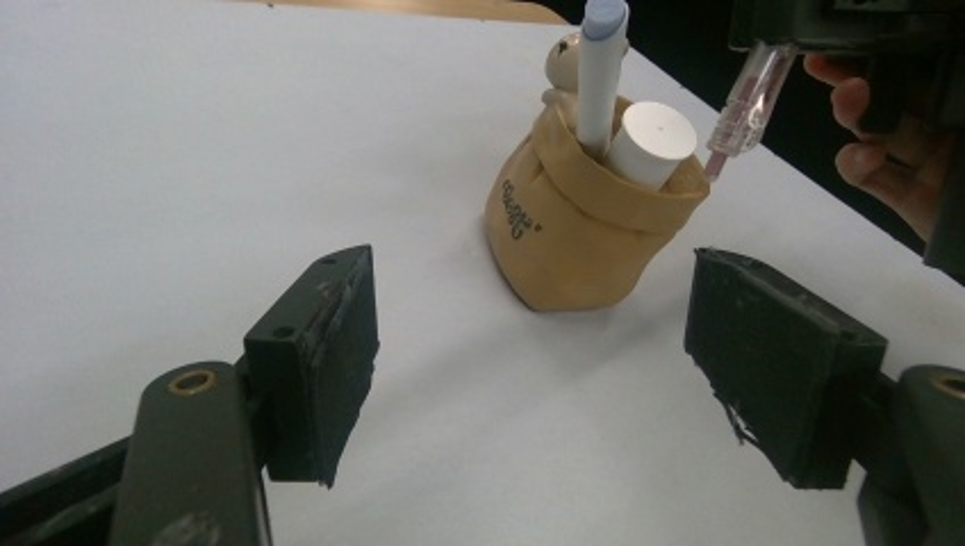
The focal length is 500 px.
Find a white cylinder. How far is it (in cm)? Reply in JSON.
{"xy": [652, 139], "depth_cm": 16.5}
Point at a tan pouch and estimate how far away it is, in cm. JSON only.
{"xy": [581, 228], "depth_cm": 19.1}
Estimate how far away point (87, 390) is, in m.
0.143
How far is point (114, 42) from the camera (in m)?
0.259
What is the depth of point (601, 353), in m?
0.223
